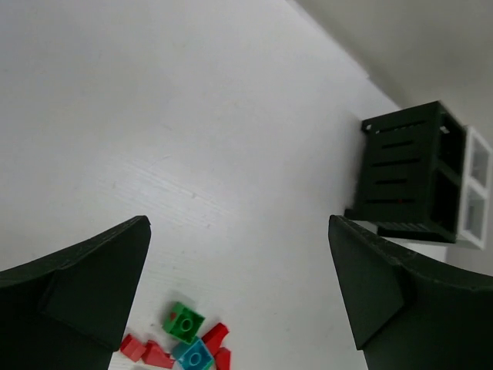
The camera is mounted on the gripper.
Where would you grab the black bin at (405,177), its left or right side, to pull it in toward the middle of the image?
left
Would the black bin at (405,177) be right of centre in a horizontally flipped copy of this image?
no
